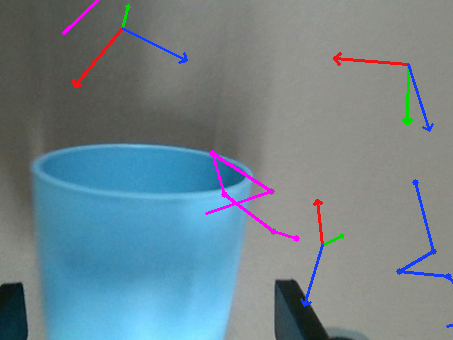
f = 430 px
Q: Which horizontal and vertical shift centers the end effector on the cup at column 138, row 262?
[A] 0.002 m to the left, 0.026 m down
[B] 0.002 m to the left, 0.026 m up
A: B
